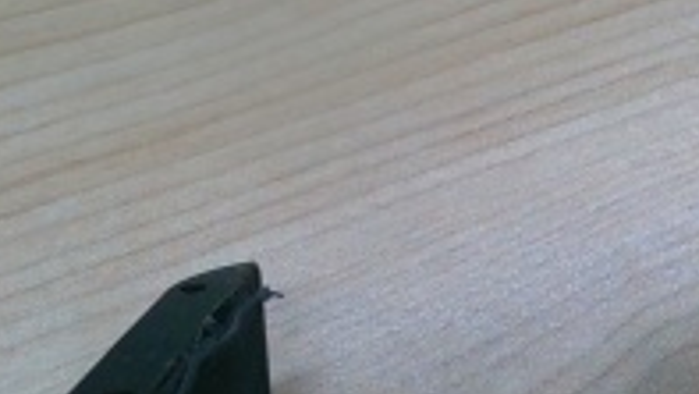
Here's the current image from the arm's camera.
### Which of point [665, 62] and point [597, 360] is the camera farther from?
point [665, 62]

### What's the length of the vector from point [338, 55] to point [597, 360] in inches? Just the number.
2.9

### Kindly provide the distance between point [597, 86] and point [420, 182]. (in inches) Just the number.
1.5

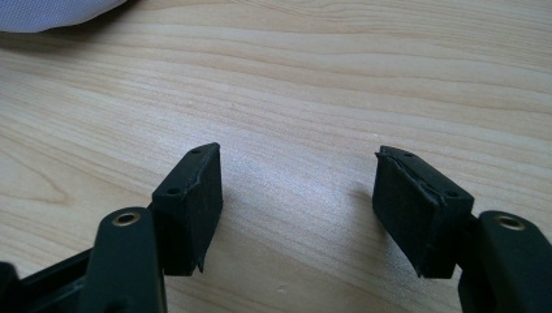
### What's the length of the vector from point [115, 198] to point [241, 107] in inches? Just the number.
2.5

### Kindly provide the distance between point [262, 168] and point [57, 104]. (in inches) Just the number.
3.9

